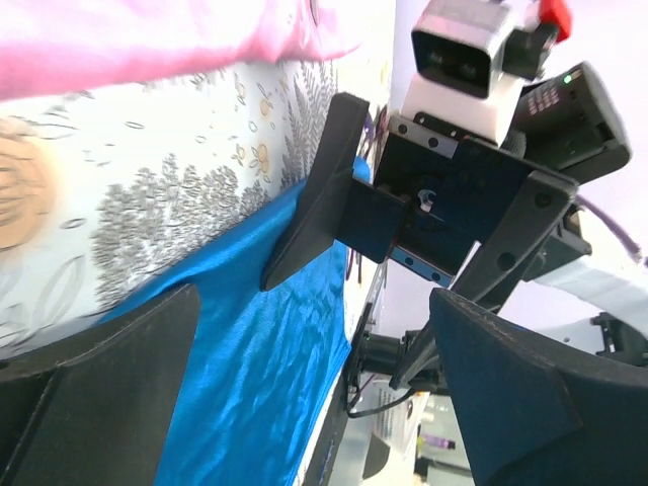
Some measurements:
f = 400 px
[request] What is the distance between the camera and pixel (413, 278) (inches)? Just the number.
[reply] 35.2
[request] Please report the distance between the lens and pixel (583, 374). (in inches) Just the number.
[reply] 2.7
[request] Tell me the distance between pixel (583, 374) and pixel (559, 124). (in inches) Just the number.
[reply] 8.7
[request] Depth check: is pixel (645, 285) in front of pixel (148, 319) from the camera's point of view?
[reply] No
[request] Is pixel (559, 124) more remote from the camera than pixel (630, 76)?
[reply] No
